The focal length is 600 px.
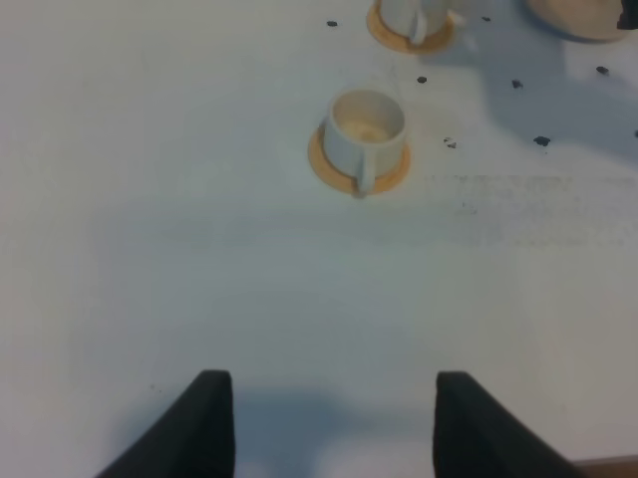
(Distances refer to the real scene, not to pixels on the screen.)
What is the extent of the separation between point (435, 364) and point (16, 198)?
265 millimetres

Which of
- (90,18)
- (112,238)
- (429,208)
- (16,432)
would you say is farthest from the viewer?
(90,18)

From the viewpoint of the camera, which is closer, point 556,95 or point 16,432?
point 16,432

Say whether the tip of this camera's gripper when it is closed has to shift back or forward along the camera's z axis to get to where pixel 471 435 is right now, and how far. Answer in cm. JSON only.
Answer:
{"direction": "back", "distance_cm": 2.6}

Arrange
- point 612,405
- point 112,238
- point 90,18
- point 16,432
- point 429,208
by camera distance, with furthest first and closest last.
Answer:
point 90,18
point 429,208
point 112,238
point 612,405
point 16,432

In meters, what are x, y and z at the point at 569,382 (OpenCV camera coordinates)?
(0.132, 0.076, 0.329)

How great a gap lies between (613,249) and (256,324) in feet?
0.744

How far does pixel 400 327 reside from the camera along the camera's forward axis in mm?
339

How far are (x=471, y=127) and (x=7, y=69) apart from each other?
12.91 inches

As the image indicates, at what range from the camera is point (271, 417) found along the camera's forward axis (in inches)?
12.03

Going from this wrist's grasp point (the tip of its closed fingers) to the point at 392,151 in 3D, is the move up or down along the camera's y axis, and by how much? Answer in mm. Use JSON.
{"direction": "up", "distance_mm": 86}

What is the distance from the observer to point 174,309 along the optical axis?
0.335 metres

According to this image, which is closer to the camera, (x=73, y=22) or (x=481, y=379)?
(x=481, y=379)

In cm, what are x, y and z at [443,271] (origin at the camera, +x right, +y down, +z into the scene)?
(7.1, 1.7, 36.2)

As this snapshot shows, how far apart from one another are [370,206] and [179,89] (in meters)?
0.163

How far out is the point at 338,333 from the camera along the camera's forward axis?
0.334 meters

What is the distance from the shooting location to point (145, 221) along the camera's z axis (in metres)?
0.365

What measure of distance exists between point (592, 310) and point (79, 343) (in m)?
0.287

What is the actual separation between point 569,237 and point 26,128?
0.356m

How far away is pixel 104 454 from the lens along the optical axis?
0.954ft

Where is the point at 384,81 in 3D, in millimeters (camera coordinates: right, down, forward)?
(45, -121, 451)

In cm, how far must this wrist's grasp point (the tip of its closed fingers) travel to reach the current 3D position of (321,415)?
19.3

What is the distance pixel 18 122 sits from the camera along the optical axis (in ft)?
1.311

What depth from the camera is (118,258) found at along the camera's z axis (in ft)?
1.146

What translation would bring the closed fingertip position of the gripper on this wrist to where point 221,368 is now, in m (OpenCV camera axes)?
(-0.057, 0.036, 0.194)

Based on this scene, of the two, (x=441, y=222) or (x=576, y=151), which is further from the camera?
(x=576, y=151)

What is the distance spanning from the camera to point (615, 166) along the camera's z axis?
42.0 cm
